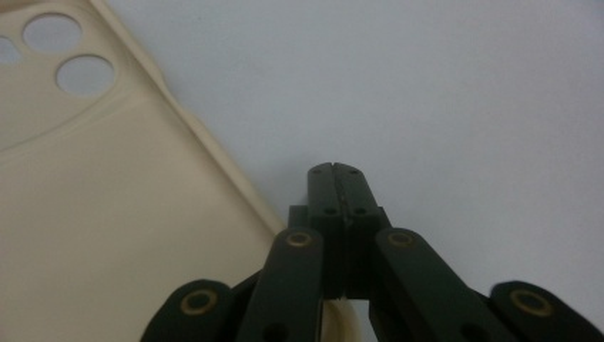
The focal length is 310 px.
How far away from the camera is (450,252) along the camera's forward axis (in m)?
0.117

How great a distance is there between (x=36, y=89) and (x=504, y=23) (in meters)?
0.230

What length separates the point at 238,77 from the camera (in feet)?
0.402

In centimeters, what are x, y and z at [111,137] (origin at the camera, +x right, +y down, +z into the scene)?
(-6.3, -1.1, 10.2)

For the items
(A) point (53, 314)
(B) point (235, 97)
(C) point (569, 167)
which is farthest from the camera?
(C) point (569, 167)

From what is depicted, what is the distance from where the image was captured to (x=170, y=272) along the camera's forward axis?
0.266 ft

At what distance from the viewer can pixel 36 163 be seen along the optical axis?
0.094m

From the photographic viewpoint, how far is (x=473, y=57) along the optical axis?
16.2cm

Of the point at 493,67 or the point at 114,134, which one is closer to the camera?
the point at 114,134

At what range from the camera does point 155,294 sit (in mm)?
78

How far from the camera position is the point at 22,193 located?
0.090 m

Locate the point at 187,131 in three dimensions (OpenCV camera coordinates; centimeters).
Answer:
(-4.1, -1.4, 10.9)

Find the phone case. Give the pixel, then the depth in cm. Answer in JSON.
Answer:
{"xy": [107, 214], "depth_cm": 8.9}

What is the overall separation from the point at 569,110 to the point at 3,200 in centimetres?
24.6

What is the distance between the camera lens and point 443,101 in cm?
14.5

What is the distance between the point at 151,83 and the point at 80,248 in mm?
62

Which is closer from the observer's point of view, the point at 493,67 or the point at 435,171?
the point at 435,171

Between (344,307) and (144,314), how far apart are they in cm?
5.2
